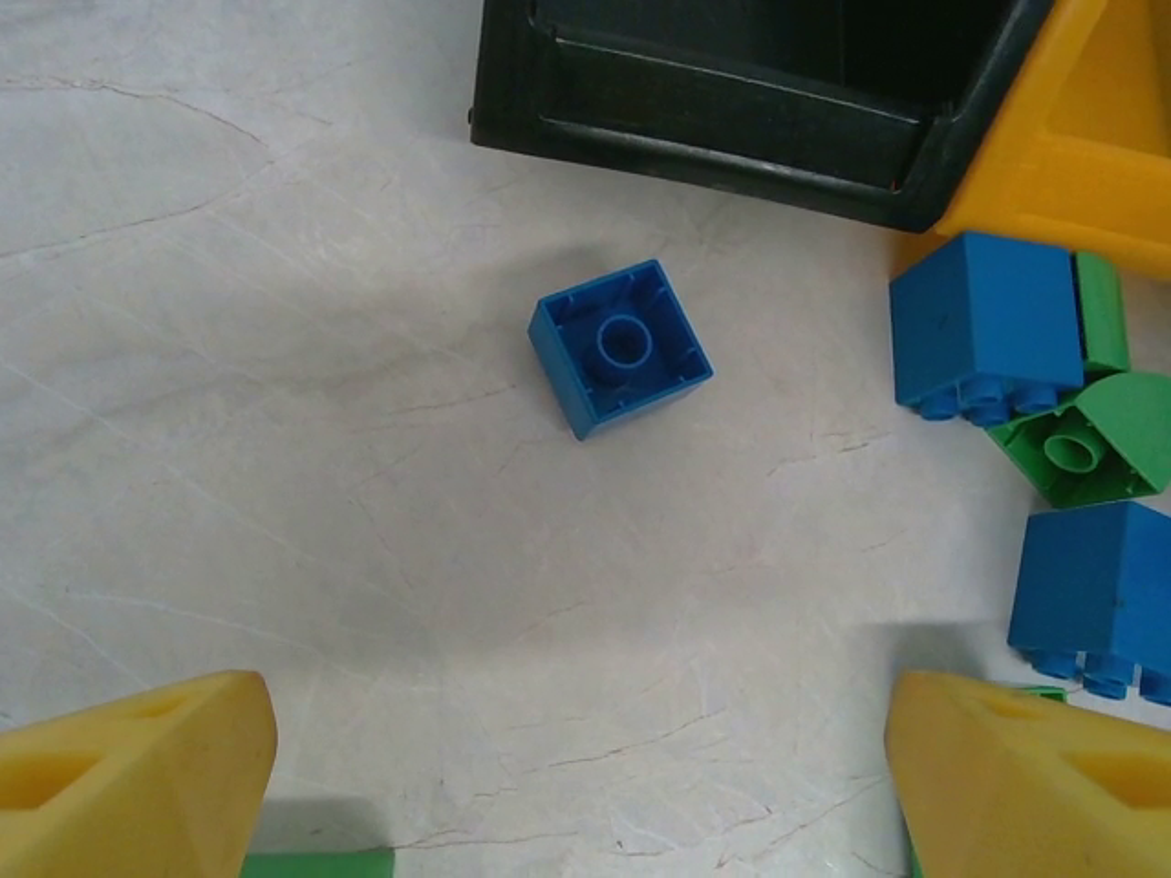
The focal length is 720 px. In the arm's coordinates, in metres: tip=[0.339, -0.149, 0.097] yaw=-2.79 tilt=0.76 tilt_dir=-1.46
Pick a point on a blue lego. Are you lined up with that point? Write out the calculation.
Blue lego: pixel (619, 352)
Going straight down, the gripper lands at: (503, 684)
Offset right in the picture ~ 0.024 m
Offset up in the picture ~ 0.077 m
Picture right, in the arm's axes = (cos(yaw), sin(yaw)) = (cos(-2.79), sin(-2.79)) = (-0.939, -0.344)
Picture up, in the arm's axes = (-sin(yaw), cos(yaw)) = (0.344, -0.939)
Move = offset right * picture right + offset up * picture up = 0.024 * (-0.939, -0.344) + 0.077 * (0.344, -0.939) = (0.004, -0.081) m
Goal = tip + move = (0.339, -0.149) + (0.004, -0.081) = (0.343, -0.230) m
Length of the move = sqrt(0.004**2 + (-0.081)**2) = 0.081 m
Lined up (within 0.02 m)? 0.081 >= 0.02, so no
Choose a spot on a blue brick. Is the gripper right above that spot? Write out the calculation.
Blue brick: pixel (1091, 611)
Going straight down, the gripper lands at: (503, 684)
Offset right in the picture ~ 0.139 m
Offset up in the picture ~ 0.016 m
Picture right, in the arm's axes = (cos(yaw), sin(yaw)) = (cos(-2.79), sin(-2.79)) = (-0.939, -0.344)
Picture up, in the arm's axes = (-sin(yaw), cos(yaw)) = (0.344, -0.939)
Move = offset right * picture right + offset up * picture up = 0.139 * (-0.939, -0.344) + 0.016 * (0.344, -0.939) = (-0.125, -0.063) m
Goal = tip + move = (0.339, -0.149) + (-0.125, -0.063) = (0.214, -0.212) m
Length of the move = sqrt((-0.125)**2 + (-0.063)**2) = 0.140 m
Lined up (within 0.02 m)? 0.140 >= 0.02, so no
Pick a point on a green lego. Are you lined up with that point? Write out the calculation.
Green lego: pixel (1100, 449)
Going straight down, the gripper lands at: (503, 684)
Offset right in the picture ~ 0.151 m
Offset up in the picture ~ 0.057 m
Picture right, in the arm's axes = (cos(yaw), sin(yaw)) = (cos(-2.79), sin(-2.79)) = (-0.939, -0.344)
Picture up, in the arm's axes = (-sin(yaw), cos(yaw)) = (0.344, -0.939)
Move = offset right * picture right + offset up * picture up = 0.151 * (-0.939, -0.344) + 0.057 * (0.344, -0.939) = (-0.122, -0.105) m
Goal = tip + move = (0.339, -0.149) + (-0.122, -0.105) = (0.217, -0.254) m
Length of the move = sqrt((-0.122)**2 + (-0.105)**2) = 0.161 m
Lined up (within 0.02 m)? 0.161 >= 0.02, so no
